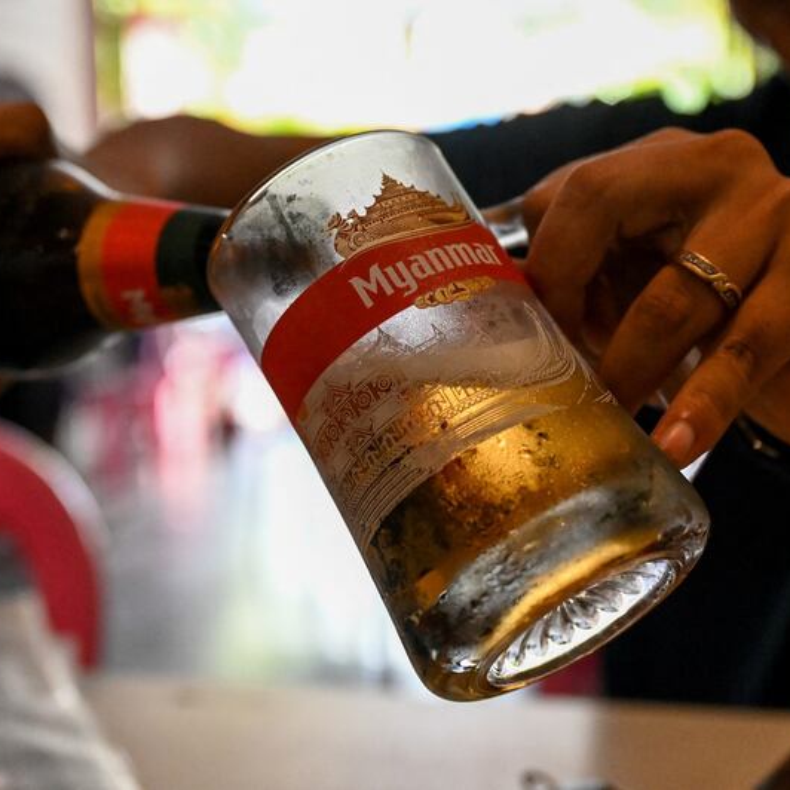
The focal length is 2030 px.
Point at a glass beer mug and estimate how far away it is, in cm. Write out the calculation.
Pixel: (450, 418)
Edges: (290, 164), (597, 645)
Apparent span = √((597 - 290)² + (645 - 164)²) = 571 px
Real span ≈ 16.0 cm
Depth = focal length · real span / apparent span = 2030 · 16.0 / 571 = 56.9 cm
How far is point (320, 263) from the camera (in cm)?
57.9
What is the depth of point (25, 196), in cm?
78.0
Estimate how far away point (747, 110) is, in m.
1.02
